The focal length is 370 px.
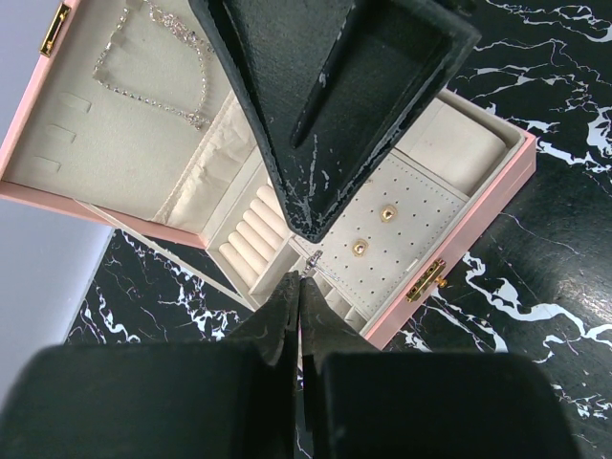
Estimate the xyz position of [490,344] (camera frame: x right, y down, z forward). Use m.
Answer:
(0.146, 0.089, 0.296)

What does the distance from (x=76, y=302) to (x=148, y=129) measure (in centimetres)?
46.6

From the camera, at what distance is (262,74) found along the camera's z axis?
0.103 metres

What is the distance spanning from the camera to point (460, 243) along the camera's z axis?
0.274 m

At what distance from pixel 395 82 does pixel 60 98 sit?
0.241 meters

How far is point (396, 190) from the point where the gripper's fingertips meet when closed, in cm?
14.9

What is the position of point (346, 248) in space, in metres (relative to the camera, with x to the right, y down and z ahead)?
(0.030, 0.012, 0.286)

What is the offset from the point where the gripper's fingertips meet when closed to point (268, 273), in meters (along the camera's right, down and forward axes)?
(-0.032, 0.016, 0.177)

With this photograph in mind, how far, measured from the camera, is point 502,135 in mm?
240

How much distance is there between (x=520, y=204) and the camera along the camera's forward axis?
297 mm

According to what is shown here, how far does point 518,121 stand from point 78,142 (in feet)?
1.122

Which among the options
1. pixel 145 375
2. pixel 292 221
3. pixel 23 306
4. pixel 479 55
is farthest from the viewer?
pixel 23 306

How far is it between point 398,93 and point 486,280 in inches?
9.96

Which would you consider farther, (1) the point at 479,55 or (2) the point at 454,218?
(1) the point at 479,55

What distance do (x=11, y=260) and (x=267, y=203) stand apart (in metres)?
0.429

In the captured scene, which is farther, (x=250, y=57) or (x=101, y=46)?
(x=101, y=46)

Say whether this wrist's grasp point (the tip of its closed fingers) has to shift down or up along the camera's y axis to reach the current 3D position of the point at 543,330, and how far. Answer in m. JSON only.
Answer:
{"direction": "down", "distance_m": 0.054}

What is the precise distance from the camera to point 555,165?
0.288m

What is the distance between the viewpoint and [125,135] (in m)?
0.281

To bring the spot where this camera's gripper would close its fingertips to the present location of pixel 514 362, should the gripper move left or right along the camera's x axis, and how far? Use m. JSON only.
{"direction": "right", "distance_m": 0.020}

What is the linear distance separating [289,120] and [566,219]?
26.6 cm

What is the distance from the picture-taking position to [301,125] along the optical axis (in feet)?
0.350

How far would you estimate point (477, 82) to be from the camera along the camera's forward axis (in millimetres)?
326

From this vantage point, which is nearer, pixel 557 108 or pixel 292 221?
pixel 292 221

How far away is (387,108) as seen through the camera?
97 mm

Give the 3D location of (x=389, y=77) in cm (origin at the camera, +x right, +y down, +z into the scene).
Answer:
(2.1, -3.9, 9.3)

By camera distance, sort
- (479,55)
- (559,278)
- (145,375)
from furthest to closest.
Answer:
(479,55), (559,278), (145,375)
